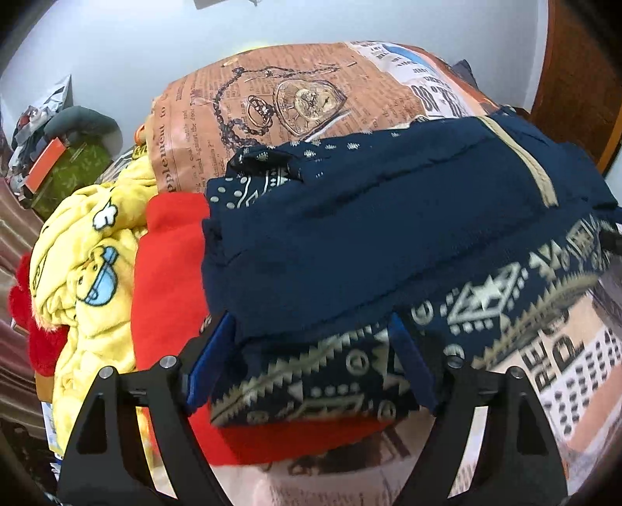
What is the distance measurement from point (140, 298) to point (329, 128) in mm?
304

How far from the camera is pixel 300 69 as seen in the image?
0.353 metres

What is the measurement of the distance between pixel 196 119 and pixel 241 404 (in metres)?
0.342

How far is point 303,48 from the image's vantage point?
0.383 metres

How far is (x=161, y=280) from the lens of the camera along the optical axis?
0.168 metres

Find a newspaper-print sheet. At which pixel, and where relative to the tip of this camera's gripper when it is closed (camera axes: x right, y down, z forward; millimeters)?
(311,93), offset (-1, -294, 200)

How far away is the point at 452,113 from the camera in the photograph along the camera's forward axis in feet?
0.861

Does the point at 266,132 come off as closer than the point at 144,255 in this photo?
No

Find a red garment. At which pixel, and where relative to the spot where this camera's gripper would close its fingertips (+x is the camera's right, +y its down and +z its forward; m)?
(170,272), offset (-0.116, -0.017, 0.042)

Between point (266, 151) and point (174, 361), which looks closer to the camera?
point (174, 361)

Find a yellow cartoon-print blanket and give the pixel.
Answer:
[89,265]

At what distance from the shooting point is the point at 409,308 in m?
0.101

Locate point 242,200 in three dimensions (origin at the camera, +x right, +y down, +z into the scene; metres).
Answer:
(-0.063, -0.046, 0.208)

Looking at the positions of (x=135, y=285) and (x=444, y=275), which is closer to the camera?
(x=444, y=275)

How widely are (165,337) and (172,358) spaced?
0.103 metres

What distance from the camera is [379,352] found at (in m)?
0.095

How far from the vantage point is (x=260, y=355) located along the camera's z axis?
0.100m

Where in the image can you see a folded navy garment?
(350,241)

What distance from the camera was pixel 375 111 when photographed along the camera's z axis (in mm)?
273

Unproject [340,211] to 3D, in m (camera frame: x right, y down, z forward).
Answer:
(0.015, -0.021, 0.123)

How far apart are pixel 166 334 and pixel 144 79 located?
1.304 metres
